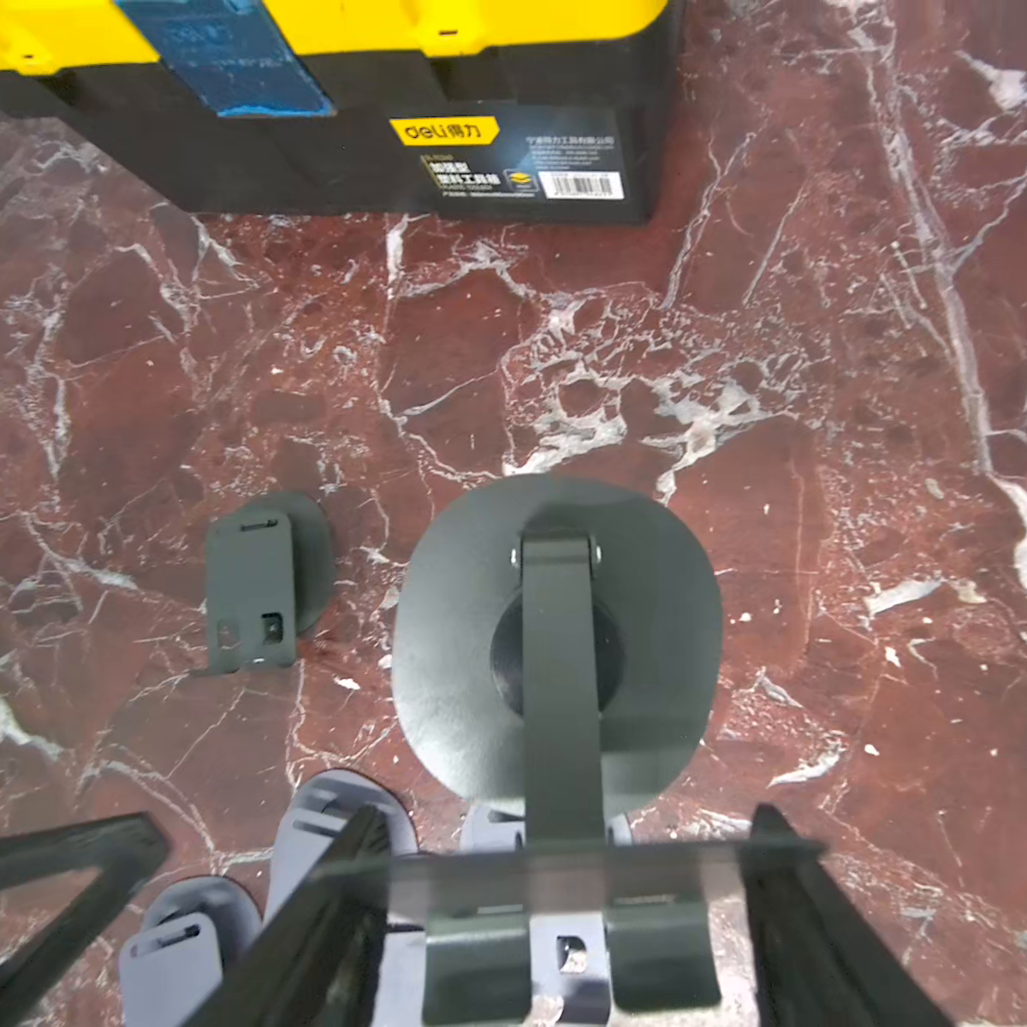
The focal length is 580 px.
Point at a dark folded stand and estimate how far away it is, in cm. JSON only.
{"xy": [257, 578], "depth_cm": 32.4}
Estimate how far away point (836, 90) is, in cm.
31.6
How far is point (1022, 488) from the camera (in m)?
0.265
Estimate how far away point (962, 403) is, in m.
0.276
